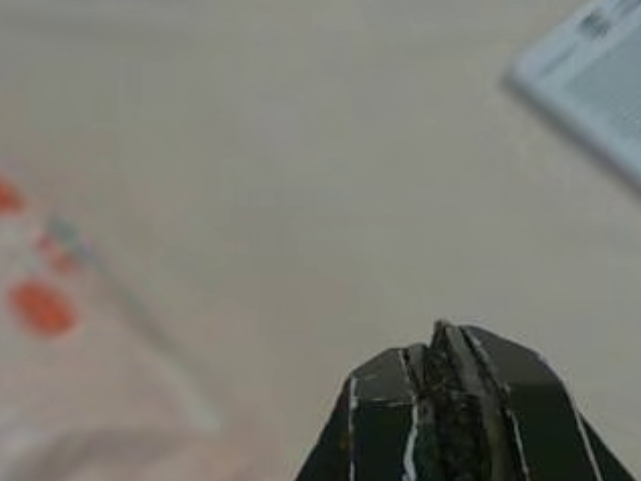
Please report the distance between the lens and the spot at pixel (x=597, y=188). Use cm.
approximately 41.8 centimeters
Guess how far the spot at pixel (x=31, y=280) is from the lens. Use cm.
approximately 30.2 centimeters
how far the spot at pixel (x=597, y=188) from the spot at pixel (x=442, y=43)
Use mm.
approximately 131 millimeters
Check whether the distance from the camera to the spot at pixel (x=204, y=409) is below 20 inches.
yes
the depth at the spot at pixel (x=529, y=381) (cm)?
approximately 8.1 centimeters
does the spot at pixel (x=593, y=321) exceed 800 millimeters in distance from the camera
no
